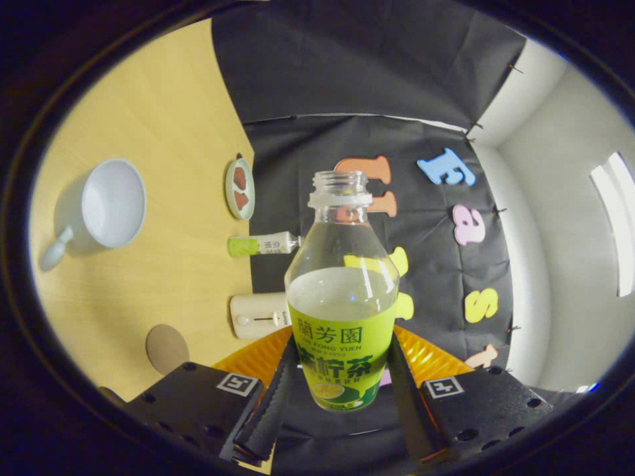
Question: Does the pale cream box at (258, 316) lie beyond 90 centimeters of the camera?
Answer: no

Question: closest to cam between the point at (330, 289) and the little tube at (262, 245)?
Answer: the point at (330, 289)

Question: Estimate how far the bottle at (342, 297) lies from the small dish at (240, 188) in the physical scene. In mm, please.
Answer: around 713 millimeters

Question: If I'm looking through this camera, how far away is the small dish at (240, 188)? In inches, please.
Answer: around 27.7 inches

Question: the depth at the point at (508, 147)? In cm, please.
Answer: around 93.6 centimeters

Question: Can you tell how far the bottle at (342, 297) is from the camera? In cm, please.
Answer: around 9.3 centimeters

